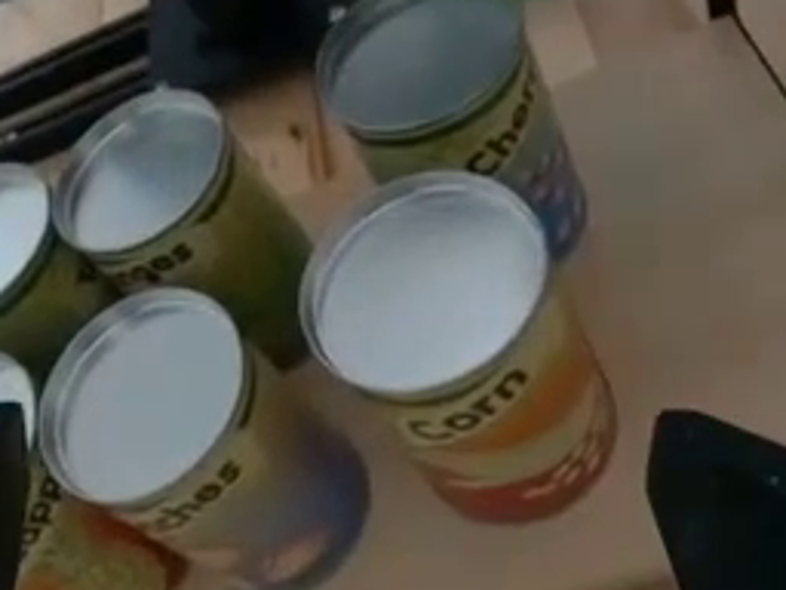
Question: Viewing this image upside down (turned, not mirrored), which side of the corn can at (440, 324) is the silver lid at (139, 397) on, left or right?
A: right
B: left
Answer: A

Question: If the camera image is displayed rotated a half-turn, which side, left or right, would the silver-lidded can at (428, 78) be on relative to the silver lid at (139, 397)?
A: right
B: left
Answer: B

